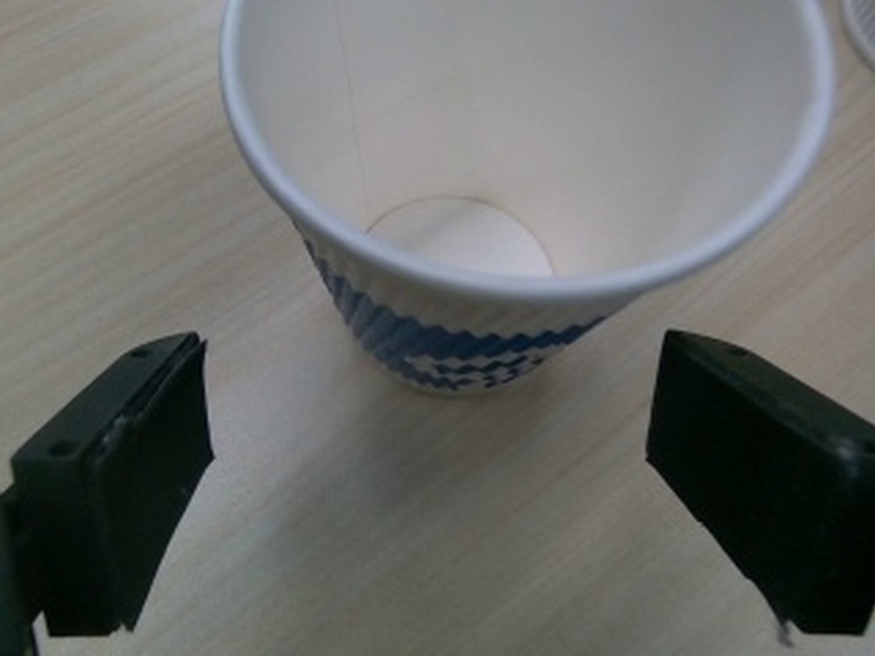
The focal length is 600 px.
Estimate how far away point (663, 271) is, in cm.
7.2
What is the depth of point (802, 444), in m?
0.067
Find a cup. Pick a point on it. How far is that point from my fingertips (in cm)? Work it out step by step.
Where the fingertips would meet: pixel (422, 367), depth ≈ 11.4 cm
Cup: pixel (518, 157), depth ≈ 15.4 cm
Ahead = object depth - fingertip depth = 15.4 - 11.4 = 4.0 cm
Right of the fingertips ≈ 2.8 cm
Down from the fingertips ≈ -5.2 cm
Distance = √(ahead² + right² + down²) = √(4.0² + 2.8² + (-5.2)²) = 7.1 cm
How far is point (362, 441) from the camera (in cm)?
15.1
